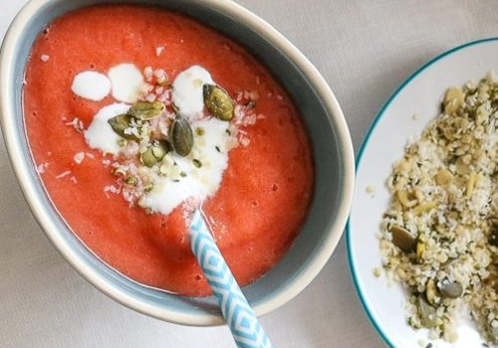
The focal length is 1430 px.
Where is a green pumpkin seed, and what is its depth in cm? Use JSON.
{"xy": [218, 101], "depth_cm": 49.2}
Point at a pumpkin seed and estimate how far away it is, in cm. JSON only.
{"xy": [181, 136], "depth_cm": 48.8}
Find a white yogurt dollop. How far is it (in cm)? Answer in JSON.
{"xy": [194, 173], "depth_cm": 49.5}
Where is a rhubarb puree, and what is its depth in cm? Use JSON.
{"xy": [245, 182], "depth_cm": 49.6}
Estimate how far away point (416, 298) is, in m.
0.540
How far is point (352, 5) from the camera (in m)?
0.544
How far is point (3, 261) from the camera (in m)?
0.530
